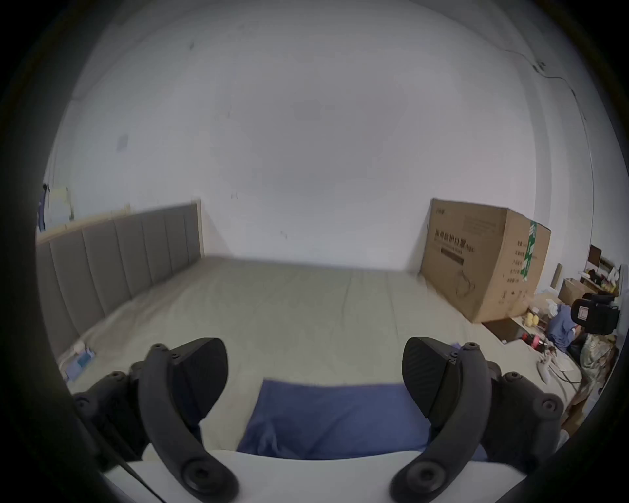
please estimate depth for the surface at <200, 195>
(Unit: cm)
106.4 centimeters.

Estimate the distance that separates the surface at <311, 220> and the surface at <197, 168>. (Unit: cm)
86.1 centimeters.

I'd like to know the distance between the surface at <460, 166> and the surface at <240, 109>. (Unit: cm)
149.7 centimeters.

